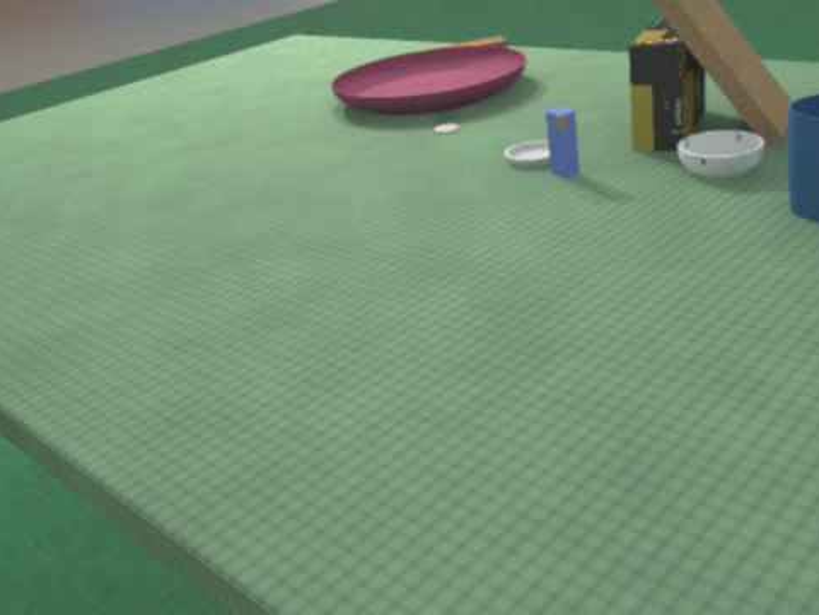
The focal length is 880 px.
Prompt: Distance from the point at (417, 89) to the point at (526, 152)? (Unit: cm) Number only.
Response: 30.0

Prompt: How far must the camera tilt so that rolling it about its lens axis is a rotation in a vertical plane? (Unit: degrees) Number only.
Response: 27

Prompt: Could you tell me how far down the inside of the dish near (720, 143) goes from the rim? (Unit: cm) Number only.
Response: 1.8

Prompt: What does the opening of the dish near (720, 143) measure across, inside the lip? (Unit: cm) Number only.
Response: 6.0

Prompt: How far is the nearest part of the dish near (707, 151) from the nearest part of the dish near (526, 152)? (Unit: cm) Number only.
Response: 10.7

